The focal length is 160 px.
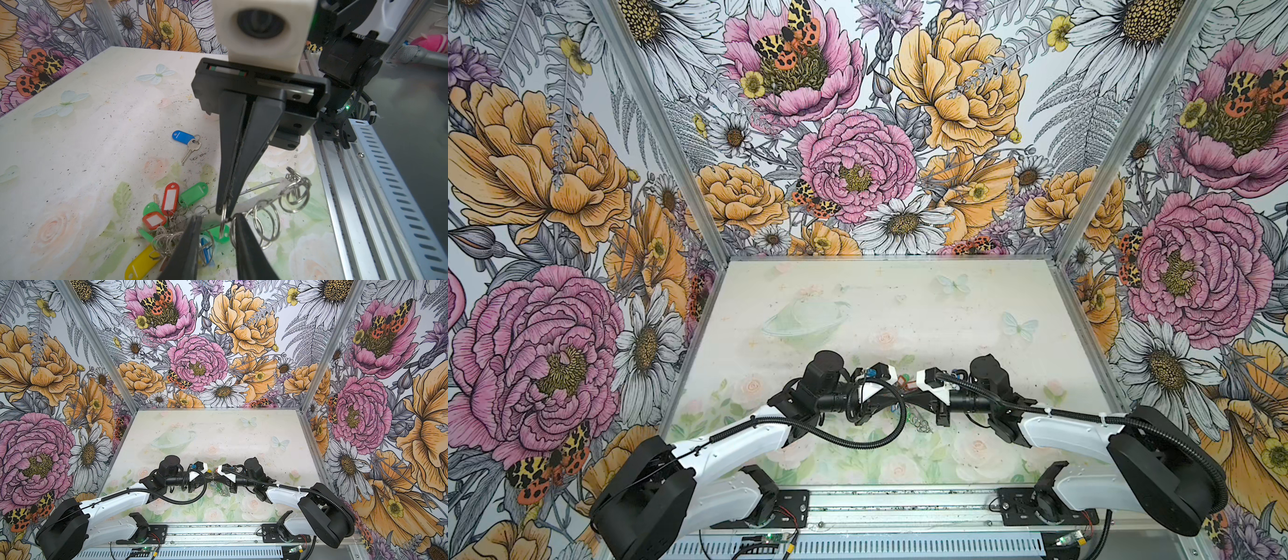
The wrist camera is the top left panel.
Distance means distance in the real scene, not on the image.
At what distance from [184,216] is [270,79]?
0.197 meters

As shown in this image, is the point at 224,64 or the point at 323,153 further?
the point at 323,153

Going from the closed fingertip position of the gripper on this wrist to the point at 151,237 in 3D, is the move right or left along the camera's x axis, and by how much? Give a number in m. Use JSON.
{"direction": "left", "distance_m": 0.084}

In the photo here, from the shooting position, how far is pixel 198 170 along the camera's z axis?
0.276m

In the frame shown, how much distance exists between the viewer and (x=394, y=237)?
0.208 m

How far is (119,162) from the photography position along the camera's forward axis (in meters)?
0.288

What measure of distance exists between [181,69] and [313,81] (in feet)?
1.517

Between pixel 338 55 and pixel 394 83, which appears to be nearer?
pixel 338 55

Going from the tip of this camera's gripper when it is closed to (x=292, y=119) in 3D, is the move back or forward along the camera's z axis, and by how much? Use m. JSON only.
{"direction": "forward", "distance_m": 0.033}

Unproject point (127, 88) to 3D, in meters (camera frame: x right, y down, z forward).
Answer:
(-0.253, -0.120, 0.441)

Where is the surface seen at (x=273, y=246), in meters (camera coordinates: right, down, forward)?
(0.071, 0.135, 0.203)

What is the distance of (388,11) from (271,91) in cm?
27.3

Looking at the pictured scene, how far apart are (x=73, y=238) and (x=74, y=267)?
1.37 inches

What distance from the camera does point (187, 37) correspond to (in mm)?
633

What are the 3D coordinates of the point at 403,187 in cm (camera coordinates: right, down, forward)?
(29.6, 7.9, 25.1)

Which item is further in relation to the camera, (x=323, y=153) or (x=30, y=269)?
(x=323, y=153)

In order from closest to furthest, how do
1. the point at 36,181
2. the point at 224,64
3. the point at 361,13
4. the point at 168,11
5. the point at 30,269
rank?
the point at 224,64
the point at 361,13
the point at 30,269
the point at 36,181
the point at 168,11

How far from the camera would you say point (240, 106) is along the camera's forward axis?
0.358 ft

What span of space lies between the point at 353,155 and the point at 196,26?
618 millimetres

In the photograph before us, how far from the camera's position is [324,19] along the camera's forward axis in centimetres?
15.5

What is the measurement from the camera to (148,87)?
0.443 meters

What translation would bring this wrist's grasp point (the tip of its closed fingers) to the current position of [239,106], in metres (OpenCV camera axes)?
(0.015, -0.069, 0.015)

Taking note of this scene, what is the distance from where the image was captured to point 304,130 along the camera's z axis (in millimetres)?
135

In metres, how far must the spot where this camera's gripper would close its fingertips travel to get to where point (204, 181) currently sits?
0.171

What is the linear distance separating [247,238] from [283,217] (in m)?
0.185

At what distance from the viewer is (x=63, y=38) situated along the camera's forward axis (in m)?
0.510

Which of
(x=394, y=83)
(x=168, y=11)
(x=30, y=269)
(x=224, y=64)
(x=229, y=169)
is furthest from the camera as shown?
(x=168, y=11)
